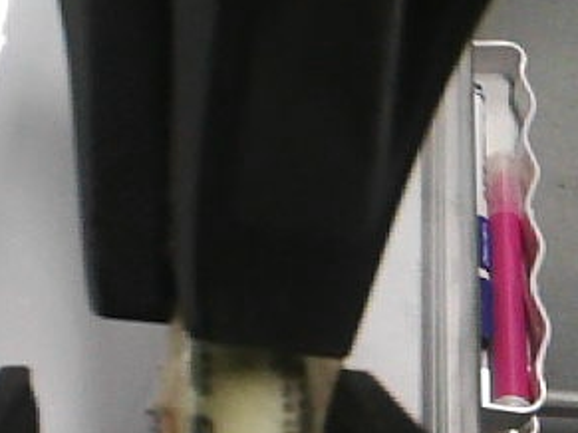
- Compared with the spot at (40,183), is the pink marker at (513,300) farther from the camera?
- yes
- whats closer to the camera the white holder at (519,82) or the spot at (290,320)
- the spot at (290,320)
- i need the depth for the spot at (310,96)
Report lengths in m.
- approx. 0.116m
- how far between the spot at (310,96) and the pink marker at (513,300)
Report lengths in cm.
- approx. 33.3cm
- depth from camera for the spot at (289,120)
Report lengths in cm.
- approx. 11.5cm
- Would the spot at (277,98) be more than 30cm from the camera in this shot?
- no
